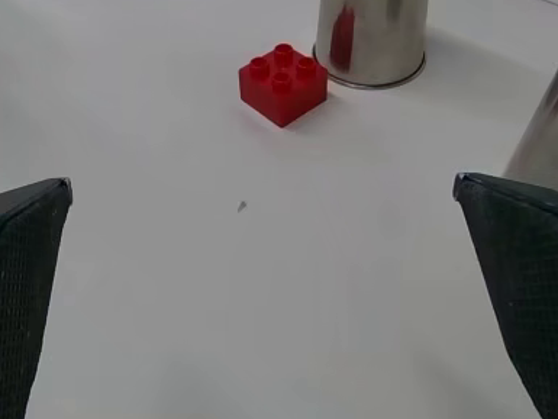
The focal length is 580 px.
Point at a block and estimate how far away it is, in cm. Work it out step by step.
Location: (283, 83)
Opposite edges: (249, 106), (317, 61)
Apparent size = sqrt((317 - 249)^2 + (106 - 61)^2) = 82 px
Real size: about 4.0 cm
Depth = focal length * real size / apparent size = 580 * 4.0 / 82 = 28.3 cm
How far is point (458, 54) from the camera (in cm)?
30.6
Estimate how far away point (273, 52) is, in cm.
28.6
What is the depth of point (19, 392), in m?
0.07
